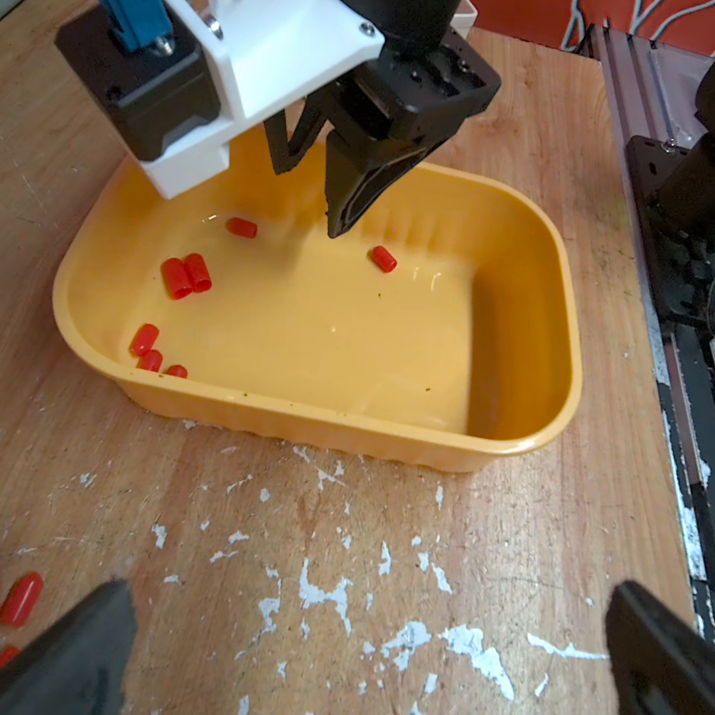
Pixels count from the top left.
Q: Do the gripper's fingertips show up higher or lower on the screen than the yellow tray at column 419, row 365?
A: Lower.
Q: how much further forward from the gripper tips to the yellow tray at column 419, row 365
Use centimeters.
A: About 19.0 cm.
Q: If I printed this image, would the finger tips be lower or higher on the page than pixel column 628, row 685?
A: Higher.
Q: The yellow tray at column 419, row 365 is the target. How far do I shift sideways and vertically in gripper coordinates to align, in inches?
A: 1.4 in to the right and 2.4 in down.
